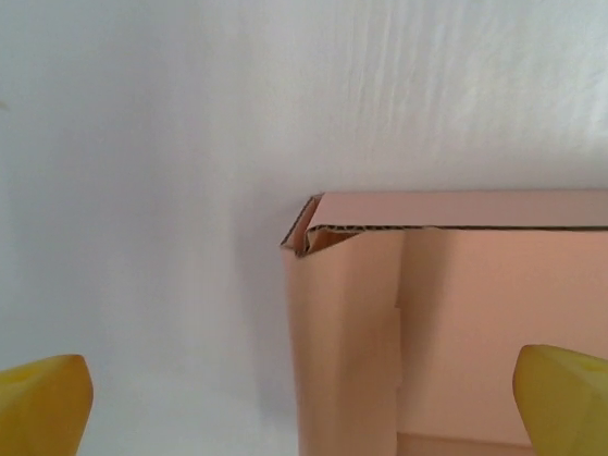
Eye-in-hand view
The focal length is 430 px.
[request] Under 5 in from my fingertips to the paper box near (x=463, y=315)?
a) Yes
b) No
[reply] a) Yes
